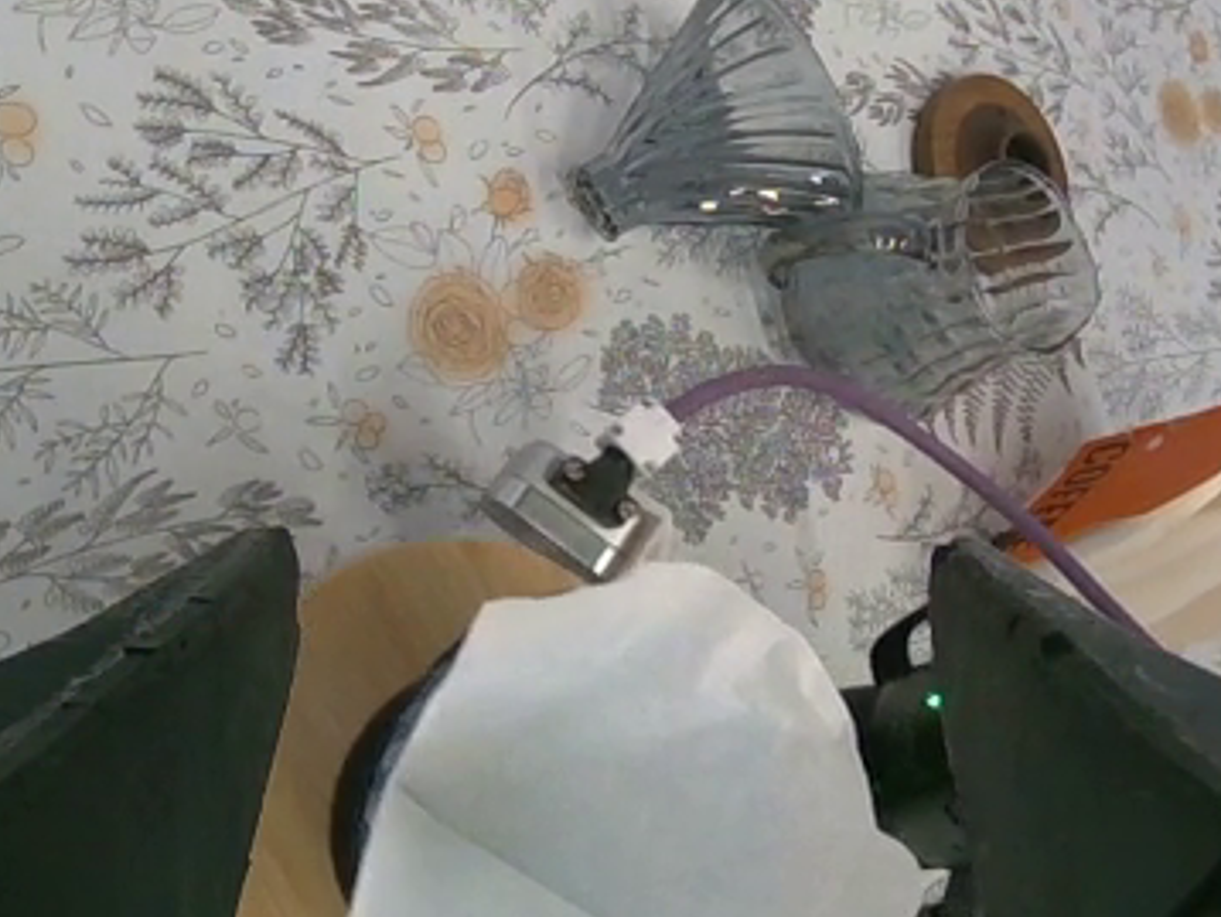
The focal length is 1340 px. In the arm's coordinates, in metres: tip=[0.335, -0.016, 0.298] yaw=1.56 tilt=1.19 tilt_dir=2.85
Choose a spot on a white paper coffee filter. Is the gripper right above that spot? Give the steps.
White paper coffee filter: at (629, 870)
Where the gripper would land: (50, 645)
Gap right in the image ≈ 0.041 m
Gap up in the image ≈ -0.041 m
Image right, in the arm's axes = (cos(yaw), sin(yaw)) = (cos(1.56), sin(1.56)) = (0.011, 1.000)
Image up, in the arm's axes = (-sin(yaw), cos(yaw)) = (-1.000, 0.011)
Move = gap right · image right + gap up · image up = 0.041 · (0.011, 1.000) + (-0.041) · (-1.000, 0.011) = (0.041, 0.041) m
Goal = tip + move = (0.335, -0.016) + (0.041, 0.041) = (0.376, 0.025) m
Length of the move = √(0.041² + 0.041²) = 0.058 m
Lined up (within 0.02 m)? 0.058 ≥ 0.02, so no
